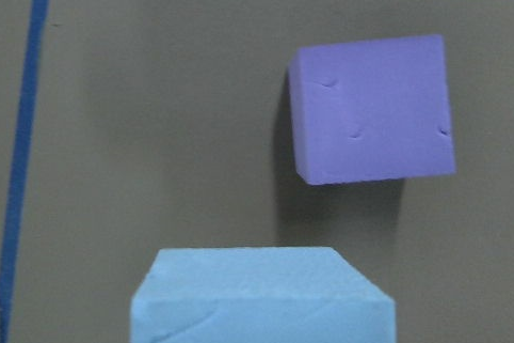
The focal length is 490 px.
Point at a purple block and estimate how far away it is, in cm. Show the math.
Location: (371, 110)
Edges: (291, 117), (449, 104)
Size in pixels = √((449 - 291)² + (117 - 104)²) = 159 px
Real size ≈ 6.6 cm
Depth = focal length · real size / size in pixels = 490 · 6.6 / 159 = 20.3 cm
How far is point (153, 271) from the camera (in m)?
0.135
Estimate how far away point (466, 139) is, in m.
0.264
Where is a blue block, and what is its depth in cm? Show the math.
Location: (263, 309)
Edges: (131, 307), (395, 307)
Size in pixels = 395 - 131 = 264 px
Real size ≈ 6.0 cm
Depth = focal length · real size / size in pixels = 490 · 6.0 / 264 = 11.1 cm
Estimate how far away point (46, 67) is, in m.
0.282
